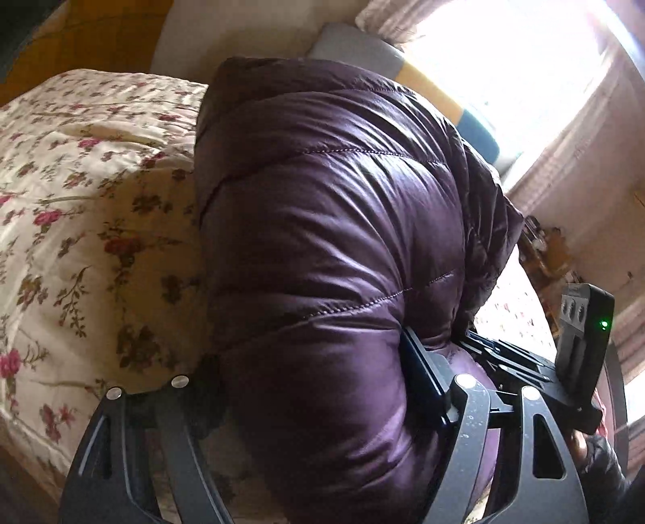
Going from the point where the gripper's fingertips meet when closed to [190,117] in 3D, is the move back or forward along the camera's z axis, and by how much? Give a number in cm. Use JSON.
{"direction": "forward", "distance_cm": 10.1}

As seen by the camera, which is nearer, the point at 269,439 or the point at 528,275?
the point at 269,439

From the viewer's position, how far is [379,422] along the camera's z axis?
65 millimetres

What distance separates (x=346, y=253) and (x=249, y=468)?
0.352 feet

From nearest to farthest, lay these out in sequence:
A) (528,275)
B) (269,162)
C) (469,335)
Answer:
(269,162)
(469,335)
(528,275)

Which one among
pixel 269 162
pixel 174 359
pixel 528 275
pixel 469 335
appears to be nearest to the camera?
pixel 269 162

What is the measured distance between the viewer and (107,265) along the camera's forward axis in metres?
0.109

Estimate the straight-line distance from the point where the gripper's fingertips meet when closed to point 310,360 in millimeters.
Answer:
67

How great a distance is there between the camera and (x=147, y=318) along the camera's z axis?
106mm

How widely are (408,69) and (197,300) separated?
3.776 feet

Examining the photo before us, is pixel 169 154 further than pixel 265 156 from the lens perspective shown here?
Yes

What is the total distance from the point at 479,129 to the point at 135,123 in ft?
4.504

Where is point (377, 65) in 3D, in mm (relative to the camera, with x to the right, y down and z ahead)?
(226, -832, 739)

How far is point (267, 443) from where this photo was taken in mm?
62

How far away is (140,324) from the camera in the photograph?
0.103 meters

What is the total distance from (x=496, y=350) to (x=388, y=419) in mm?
141

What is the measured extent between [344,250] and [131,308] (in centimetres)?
11.5

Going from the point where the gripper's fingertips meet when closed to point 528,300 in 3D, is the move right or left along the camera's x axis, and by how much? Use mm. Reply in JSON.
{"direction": "right", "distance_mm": 561}

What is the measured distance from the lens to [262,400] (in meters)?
0.065

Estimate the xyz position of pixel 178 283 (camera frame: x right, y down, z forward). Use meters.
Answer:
(-0.082, 0.008, 0.126)

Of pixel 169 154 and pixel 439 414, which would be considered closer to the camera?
pixel 439 414

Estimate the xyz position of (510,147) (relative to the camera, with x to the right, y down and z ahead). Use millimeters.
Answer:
(1268, -826, 1157)

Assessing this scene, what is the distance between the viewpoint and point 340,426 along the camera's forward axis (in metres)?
0.060

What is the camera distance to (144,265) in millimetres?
122

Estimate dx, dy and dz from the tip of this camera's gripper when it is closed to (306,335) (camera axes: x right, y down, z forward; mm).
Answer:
(-4, -17, -64)

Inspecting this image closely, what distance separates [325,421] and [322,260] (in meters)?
0.047

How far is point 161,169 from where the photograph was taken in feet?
0.561
